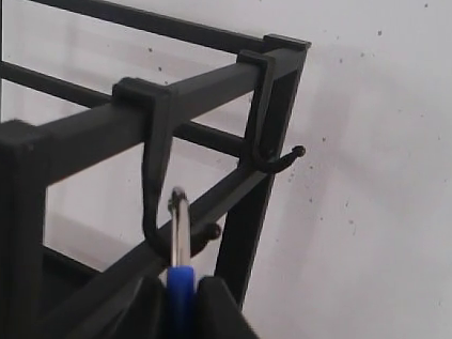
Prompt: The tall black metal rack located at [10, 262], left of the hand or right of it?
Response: left

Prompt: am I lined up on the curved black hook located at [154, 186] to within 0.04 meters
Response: yes

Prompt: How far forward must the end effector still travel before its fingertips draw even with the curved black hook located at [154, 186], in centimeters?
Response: 3.9

